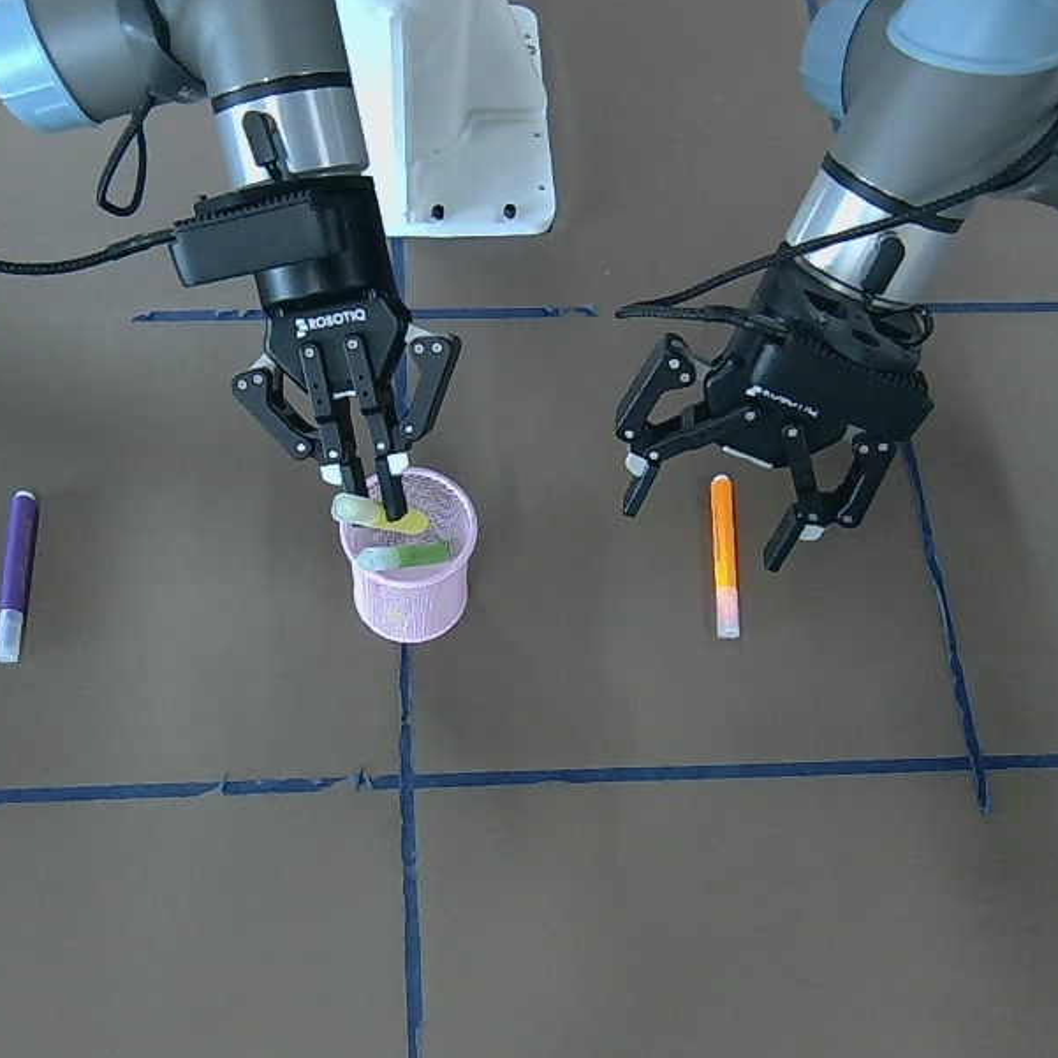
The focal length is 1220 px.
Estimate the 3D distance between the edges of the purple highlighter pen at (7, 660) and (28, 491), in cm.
13.2
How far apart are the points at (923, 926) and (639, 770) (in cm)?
21.3
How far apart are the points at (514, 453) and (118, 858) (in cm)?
41.7
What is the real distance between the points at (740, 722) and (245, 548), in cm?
38.3
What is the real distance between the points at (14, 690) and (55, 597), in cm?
7.5
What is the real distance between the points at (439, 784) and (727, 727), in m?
0.207
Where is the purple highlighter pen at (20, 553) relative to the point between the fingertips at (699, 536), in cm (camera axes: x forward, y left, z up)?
16.0, 46.6, 0.0
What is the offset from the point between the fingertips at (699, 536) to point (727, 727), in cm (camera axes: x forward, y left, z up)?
13.5, -4.3, -12.4
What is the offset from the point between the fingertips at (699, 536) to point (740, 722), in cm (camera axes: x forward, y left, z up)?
13.8, -5.2, -12.1
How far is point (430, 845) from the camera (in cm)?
81.6
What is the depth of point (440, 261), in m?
1.020
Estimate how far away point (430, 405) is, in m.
0.669
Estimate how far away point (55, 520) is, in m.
0.903
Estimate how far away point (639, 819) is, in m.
0.830
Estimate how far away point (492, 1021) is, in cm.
77.5
